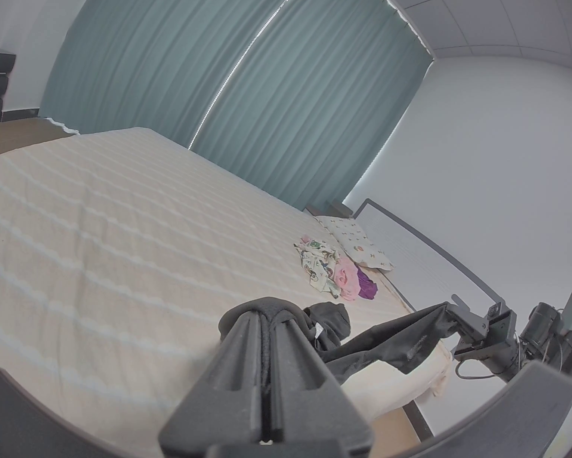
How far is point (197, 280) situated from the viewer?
1.212 feet

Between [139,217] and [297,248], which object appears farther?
[297,248]

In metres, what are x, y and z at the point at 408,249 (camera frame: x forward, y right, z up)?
(1.372, 0.944, -0.167)

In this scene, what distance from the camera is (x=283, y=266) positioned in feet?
2.163

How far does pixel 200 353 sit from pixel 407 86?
9.021 feet

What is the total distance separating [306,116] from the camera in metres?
1.623

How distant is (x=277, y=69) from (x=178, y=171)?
130.8 cm

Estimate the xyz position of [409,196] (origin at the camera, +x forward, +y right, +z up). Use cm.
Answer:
(153.7, 107.8, 26.8)

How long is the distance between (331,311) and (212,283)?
334 mm

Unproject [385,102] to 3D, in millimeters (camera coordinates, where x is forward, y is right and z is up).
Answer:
(1730, 1104, 1329)

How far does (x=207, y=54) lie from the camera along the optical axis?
1.111 m

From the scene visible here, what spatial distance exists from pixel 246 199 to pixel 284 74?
1226mm

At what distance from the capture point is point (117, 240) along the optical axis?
29.7 centimetres

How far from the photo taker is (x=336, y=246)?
1346 millimetres

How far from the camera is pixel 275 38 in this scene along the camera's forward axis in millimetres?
1182

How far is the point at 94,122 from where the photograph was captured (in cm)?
106.1

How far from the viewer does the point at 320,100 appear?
5.160 feet

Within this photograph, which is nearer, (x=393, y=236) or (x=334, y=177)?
(x=393, y=236)

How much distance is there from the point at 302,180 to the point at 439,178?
125.8cm

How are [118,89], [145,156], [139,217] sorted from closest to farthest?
[139,217], [145,156], [118,89]

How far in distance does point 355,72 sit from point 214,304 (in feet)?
7.148

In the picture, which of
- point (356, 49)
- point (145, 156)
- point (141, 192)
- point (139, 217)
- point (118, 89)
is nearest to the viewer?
point (139, 217)

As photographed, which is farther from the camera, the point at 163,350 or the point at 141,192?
the point at 141,192
